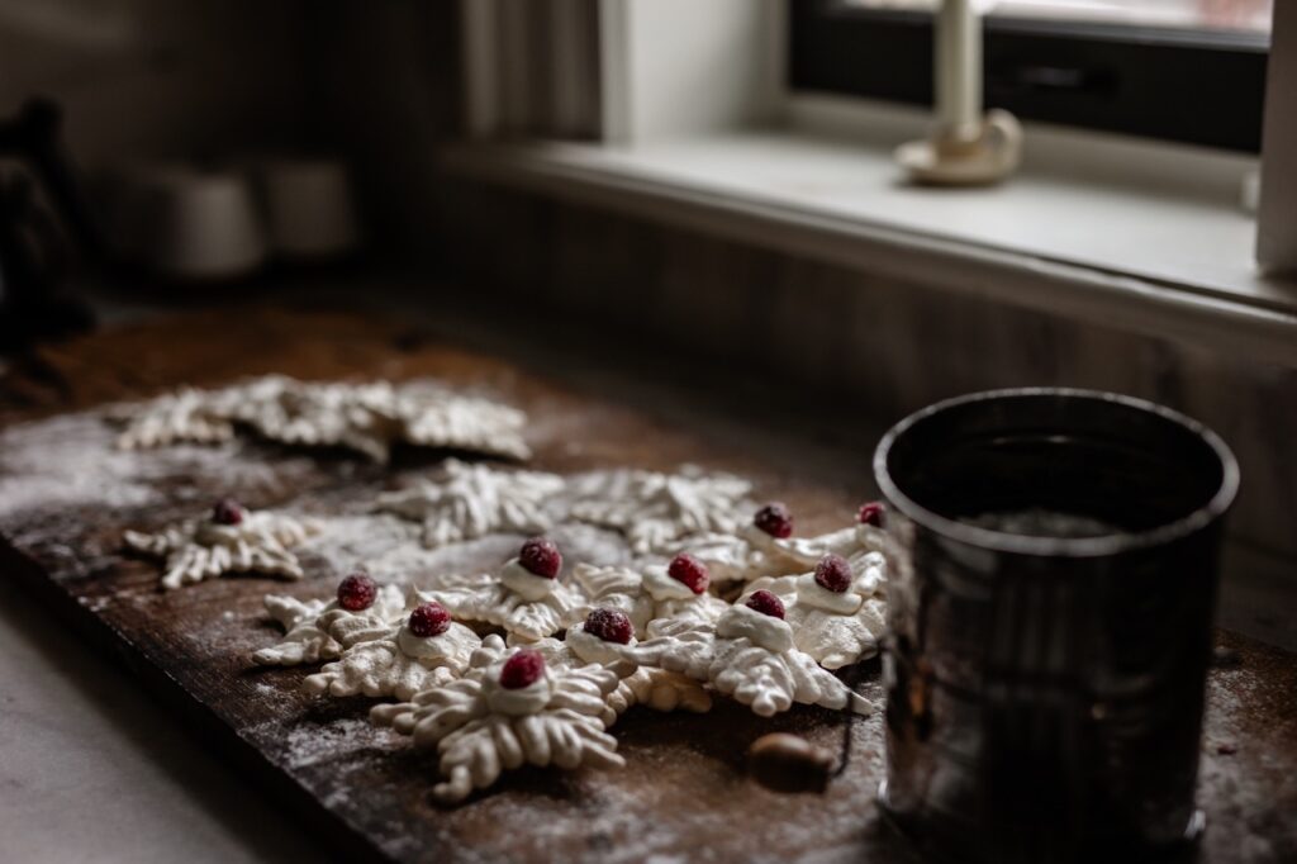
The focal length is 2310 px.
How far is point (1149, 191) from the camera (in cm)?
108.3
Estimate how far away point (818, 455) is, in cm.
107.2
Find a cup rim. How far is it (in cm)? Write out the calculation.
Pixel: (1059, 542)
Opposite edges: (874, 478), (1238, 490)
Size in the image = √((1238 − 874)² + (490 − 478)²) = 364 px
Real size ≈ 11.5 cm
Distance = focal length × real size ÷ size in the image = 2310 × 11.5 ÷ 364 = 73.0 cm
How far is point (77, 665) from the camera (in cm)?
91.6
